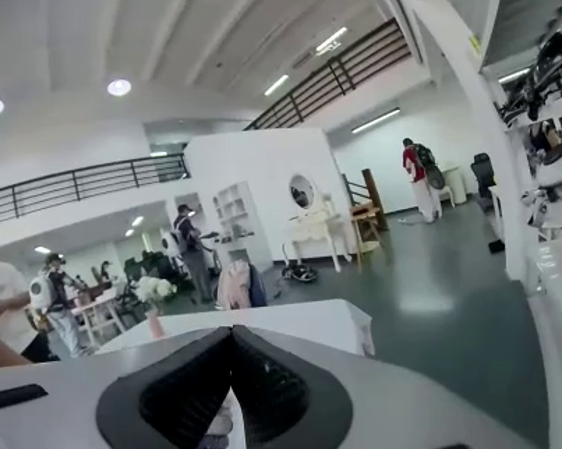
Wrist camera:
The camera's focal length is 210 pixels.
Locate any table with one point. Not visible? Then just say "None". x=290, y=322
camera to point x=267, y=96 distance pls
Measure in m. Digits only. 8.37
